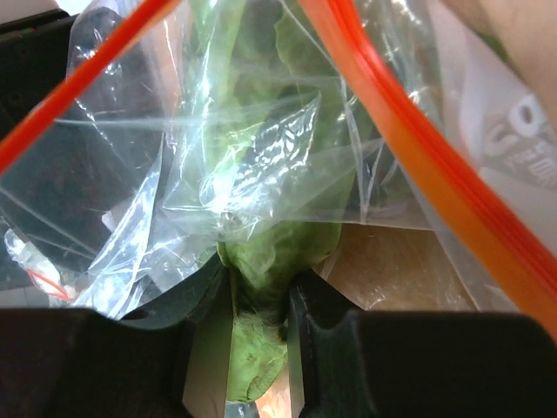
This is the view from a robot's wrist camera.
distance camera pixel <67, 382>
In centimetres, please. 3.3
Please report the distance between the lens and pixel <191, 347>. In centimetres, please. 6.5
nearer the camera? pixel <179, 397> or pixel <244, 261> pixel <179, 397>
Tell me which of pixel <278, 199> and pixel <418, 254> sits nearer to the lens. pixel <278, 199>
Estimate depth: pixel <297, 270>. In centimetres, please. 10.6
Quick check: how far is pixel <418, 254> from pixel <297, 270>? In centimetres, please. 5.5
